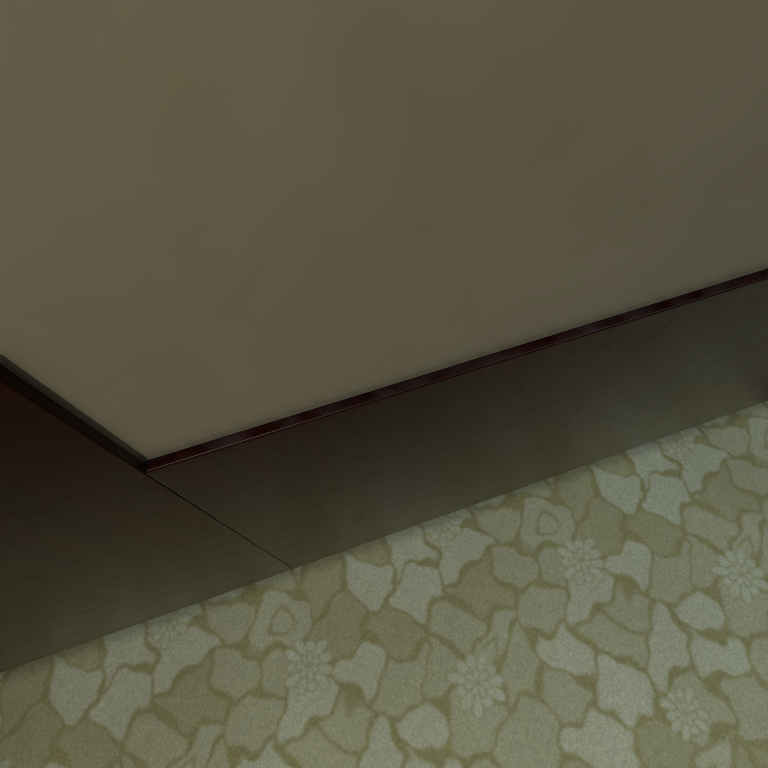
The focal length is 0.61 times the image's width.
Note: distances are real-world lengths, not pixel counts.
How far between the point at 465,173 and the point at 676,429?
4.605 feet

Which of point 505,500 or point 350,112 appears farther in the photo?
point 505,500

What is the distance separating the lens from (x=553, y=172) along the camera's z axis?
0.356 metres

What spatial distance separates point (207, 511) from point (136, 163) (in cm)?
55.2

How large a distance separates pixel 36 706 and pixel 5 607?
65.3cm

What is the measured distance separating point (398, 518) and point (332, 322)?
872 mm

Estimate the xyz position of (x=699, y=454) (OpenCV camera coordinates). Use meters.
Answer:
(0.964, 0.215, 1.457)

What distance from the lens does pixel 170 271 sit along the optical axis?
31.7 cm

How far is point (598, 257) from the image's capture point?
47.9 centimetres

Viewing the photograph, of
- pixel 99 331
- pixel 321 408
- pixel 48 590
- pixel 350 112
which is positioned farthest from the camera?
pixel 48 590

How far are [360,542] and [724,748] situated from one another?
0.983m

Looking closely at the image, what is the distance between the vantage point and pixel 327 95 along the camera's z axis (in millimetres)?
252

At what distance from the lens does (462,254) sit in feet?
1.324

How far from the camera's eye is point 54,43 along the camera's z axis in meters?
0.197

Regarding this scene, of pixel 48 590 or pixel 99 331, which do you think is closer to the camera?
pixel 99 331

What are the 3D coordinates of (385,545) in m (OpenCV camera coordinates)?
(0.004, 0.456, 1.346)

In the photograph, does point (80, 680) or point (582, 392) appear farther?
point (80, 680)

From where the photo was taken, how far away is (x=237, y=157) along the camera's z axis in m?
0.265

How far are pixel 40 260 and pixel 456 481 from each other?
907 millimetres

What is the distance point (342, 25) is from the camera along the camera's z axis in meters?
0.226

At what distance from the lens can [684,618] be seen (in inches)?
49.26

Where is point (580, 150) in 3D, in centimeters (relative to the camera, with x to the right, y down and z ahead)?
(14.3, -16.9, 34.6)

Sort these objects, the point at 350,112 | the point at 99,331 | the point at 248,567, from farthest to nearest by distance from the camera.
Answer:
1. the point at 248,567
2. the point at 99,331
3. the point at 350,112
